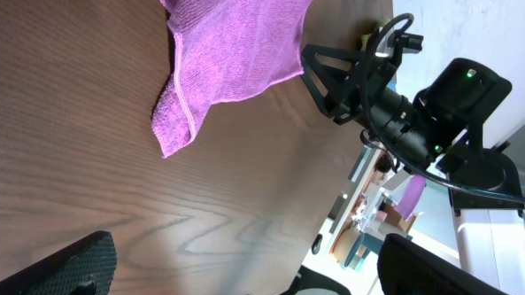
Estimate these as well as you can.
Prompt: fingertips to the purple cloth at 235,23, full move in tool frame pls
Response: 8 mm to the left, then 56 mm up, then 224 mm forward

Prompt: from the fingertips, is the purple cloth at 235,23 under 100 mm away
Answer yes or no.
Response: No

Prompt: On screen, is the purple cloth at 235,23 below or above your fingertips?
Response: Above

